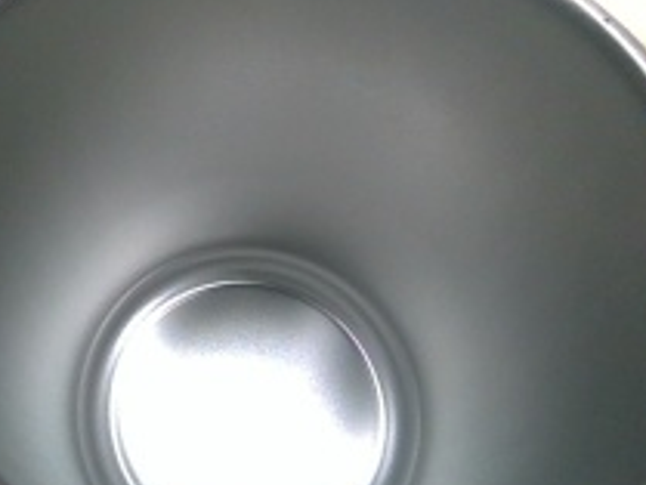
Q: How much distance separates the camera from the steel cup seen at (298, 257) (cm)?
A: 12.1 cm
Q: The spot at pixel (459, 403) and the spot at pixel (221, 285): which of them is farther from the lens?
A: the spot at pixel (221, 285)
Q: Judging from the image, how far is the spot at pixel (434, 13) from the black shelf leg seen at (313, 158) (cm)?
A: no black shelf leg in view
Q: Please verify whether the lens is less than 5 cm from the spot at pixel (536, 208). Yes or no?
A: no
